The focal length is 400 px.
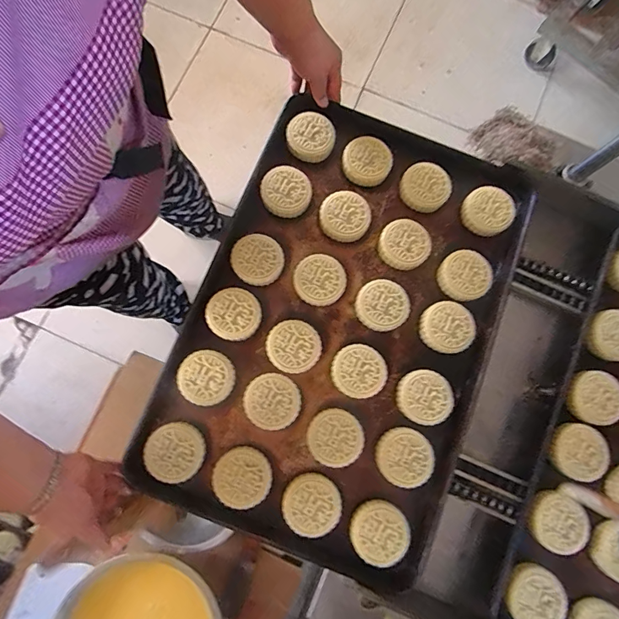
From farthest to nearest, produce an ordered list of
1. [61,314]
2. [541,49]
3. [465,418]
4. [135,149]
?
[541,49], [61,314], [465,418], [135,149]

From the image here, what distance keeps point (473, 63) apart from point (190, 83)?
3.390 ft

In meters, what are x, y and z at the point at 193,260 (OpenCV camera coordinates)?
(-0.400, -0.170, 1.365)

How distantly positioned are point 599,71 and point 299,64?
1.274 metres

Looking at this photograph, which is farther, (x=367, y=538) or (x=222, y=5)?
(x=222, y=5)

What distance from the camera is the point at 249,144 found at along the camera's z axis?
1347 millimetres

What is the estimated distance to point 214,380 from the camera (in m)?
0.514

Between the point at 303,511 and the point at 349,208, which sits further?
the point at 349,208

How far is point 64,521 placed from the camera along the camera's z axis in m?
0.450

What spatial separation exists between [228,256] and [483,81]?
1408 mm

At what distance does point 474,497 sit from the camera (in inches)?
21.01

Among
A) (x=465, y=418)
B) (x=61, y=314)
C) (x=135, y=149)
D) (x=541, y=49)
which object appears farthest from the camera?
(x=541, y=49)

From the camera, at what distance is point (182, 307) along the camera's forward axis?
1123 mm

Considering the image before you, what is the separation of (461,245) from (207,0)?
1.428 m

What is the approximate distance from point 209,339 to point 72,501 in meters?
0.240

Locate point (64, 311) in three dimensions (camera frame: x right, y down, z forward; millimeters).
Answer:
(-760, 8, 1227)

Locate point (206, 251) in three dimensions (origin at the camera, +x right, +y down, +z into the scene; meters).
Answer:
(-0.359, -0.203, 1.383)

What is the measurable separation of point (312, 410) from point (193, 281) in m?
0.942

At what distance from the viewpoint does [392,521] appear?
0.498m

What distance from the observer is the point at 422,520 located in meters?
0.511

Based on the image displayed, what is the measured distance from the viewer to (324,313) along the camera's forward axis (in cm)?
56.3

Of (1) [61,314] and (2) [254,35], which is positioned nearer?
(1) [61,314]

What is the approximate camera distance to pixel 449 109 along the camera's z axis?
4.573 ft
